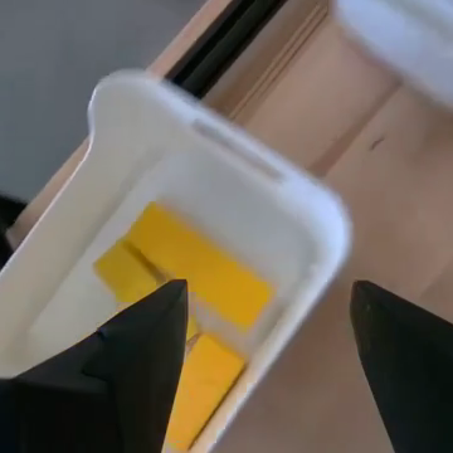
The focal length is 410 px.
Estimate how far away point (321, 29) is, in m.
0.269
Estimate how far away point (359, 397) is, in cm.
23.0
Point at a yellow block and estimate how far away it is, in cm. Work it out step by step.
Pixel: (184, 253)
Endpoints: (140, 219), (261, 312)
Size in the image = sqrt((261 - 140)^2 + (312 - 219)^2) = 153 px
Real size: about 9.0 cm
Distance = focal length * real size / size in the image = 410 * 9.0 / 153 = 24.1 cm
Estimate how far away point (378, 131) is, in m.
0.253
